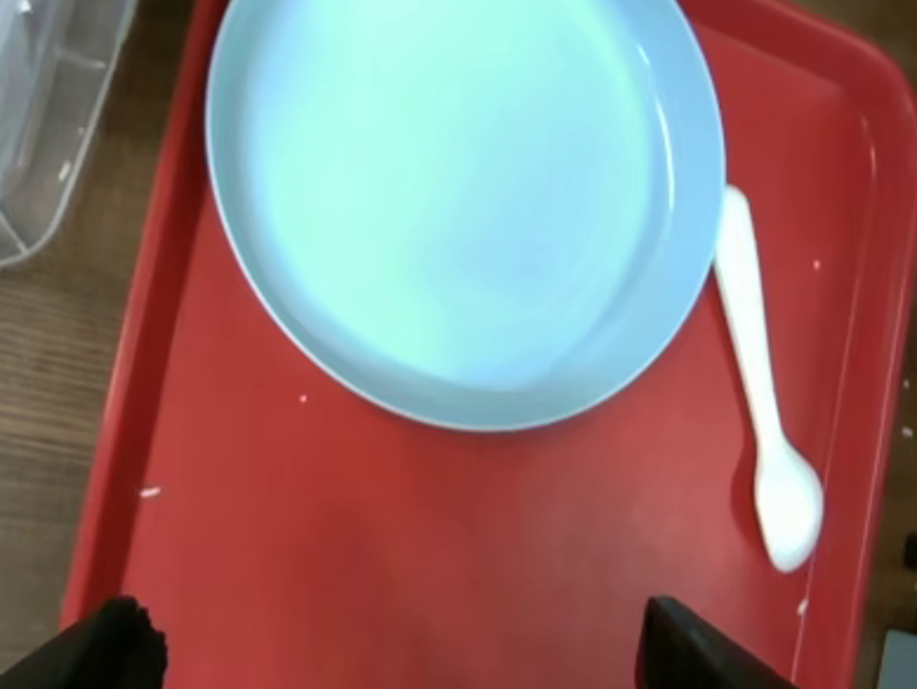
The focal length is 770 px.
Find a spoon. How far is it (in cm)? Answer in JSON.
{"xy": [788, 484], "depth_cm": 30.3}
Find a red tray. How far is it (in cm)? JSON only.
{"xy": [394, 574], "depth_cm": 26.1}
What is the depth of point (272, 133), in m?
0.243
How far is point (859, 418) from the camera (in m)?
0.318
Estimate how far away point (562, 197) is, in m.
0.276
